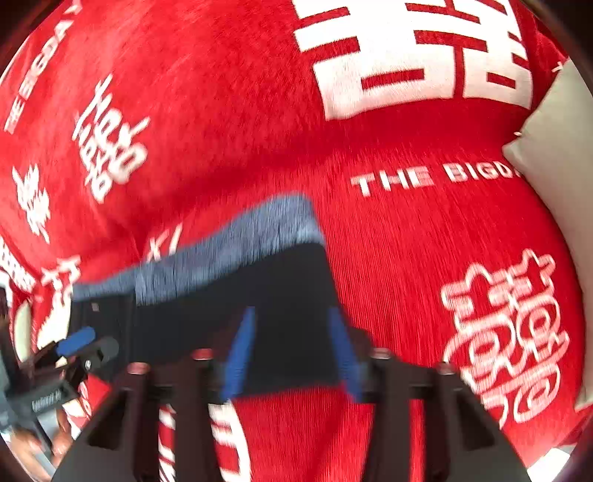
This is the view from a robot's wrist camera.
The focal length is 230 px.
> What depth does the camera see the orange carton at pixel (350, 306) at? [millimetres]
I don't see any orange carton in this image.
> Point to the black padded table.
I don't see the black padded table anywhere in the frame.
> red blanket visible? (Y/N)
Y.
